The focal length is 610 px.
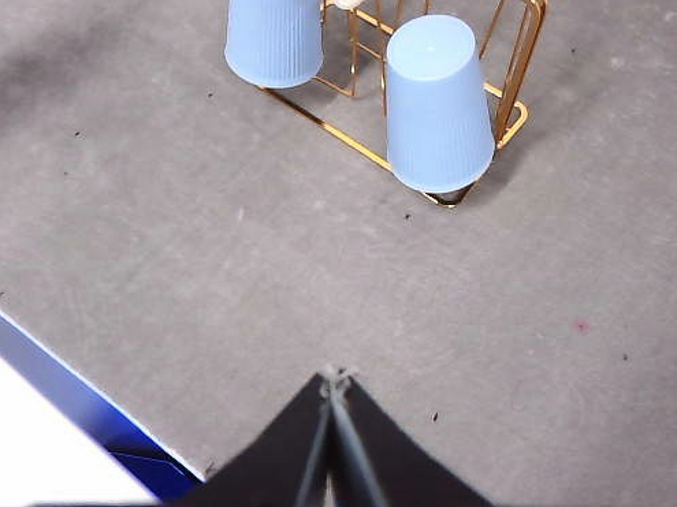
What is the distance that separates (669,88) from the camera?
21.93 inches

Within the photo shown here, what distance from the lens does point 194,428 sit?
0.434 metres

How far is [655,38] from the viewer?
58.1 cm

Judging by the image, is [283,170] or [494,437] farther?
[283,170]

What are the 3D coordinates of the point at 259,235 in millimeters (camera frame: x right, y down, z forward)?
(-64, -14, 500)

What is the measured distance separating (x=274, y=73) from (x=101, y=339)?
242 millimetres

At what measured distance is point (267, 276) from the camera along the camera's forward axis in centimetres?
48.5

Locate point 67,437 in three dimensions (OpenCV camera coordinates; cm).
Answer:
(-18.9, 12.9, 43.0)

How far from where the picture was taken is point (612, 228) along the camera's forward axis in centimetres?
49.9

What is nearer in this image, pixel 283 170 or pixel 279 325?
pixel 279 325

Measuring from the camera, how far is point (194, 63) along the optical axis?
1.889 ft

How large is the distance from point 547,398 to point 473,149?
18.6cm

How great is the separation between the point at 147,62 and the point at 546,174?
1.223 feet

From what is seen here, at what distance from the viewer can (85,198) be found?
0.514m

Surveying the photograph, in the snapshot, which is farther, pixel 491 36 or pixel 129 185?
pixel 491 36

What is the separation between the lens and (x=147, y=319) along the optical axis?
1.540ft

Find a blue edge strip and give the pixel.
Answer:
(55, 368)

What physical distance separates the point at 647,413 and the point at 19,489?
1.435ft
